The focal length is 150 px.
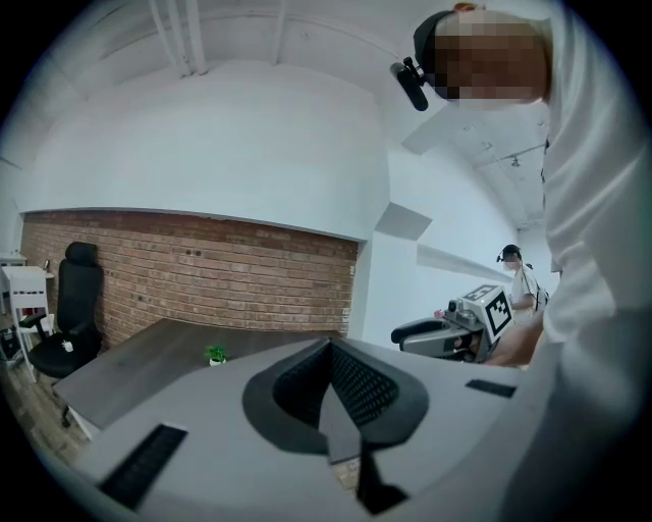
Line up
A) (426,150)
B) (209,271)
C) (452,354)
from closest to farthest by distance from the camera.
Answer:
1. (452,354)
2. (209,271)
3. (426,150)

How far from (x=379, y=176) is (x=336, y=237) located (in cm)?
49.5

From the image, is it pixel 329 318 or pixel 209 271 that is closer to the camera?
pixel 209 271

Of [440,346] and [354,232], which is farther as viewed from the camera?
[354,232]

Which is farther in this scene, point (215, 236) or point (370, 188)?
point (370, 188)

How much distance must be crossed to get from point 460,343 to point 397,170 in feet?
3.314

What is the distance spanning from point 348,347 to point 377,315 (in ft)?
3.140

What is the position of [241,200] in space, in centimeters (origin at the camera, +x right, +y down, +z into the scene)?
(-47.1, -34.0, 76.8)

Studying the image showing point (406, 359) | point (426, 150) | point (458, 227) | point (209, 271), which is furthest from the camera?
point (458, 227)

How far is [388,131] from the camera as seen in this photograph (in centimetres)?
99.1

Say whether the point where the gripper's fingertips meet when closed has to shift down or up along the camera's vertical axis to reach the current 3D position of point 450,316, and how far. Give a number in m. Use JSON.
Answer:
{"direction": "down", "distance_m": 0.046}

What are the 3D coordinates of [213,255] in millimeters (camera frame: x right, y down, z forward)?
(-697, -34, 830)

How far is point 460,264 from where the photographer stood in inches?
61.39

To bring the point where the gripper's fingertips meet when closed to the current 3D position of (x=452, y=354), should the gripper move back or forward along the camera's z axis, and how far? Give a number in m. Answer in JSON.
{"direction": "forward", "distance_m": 0.064}

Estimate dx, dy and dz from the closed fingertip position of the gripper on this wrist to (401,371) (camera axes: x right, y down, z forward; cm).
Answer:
(2.7, -0.2, -5.2)

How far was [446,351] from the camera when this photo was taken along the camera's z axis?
174 millimetres

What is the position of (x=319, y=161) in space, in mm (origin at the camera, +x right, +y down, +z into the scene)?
(-44, -656, 912)

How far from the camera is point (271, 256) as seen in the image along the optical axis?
946mm

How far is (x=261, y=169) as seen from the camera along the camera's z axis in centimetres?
80.0

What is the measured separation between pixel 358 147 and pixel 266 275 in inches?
45.30

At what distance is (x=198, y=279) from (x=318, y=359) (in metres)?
1.060

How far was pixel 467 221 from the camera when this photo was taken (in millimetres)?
1453

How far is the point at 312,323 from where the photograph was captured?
1.013 metres

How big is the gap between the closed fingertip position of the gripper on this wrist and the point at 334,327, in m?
1.047

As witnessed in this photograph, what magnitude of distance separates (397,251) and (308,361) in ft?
3.489

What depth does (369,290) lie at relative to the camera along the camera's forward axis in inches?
36.80

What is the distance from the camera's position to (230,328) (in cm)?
83.0
